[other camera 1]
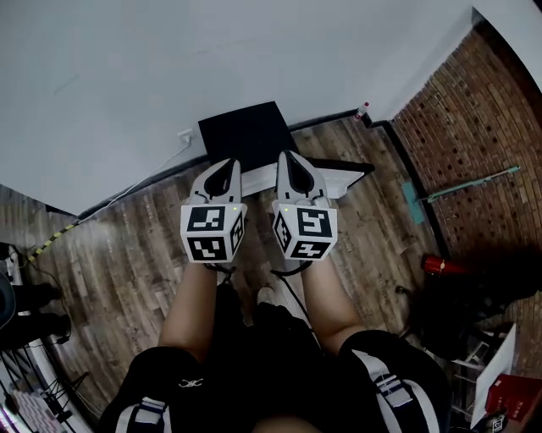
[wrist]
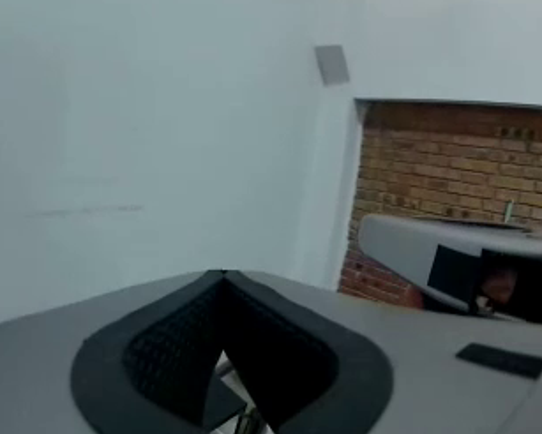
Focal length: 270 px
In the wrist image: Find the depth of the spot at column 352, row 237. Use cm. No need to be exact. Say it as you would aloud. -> One hundred fifty-six centimetres
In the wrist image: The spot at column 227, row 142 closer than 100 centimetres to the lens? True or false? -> True
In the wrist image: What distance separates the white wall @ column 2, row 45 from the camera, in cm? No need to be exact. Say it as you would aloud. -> Twenty-six centimetres
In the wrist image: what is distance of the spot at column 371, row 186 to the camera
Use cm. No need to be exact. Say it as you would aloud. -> One hundred forty-six centimetres
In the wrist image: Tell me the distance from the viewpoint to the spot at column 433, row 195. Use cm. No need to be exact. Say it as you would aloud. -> One hundred thirty centimetres
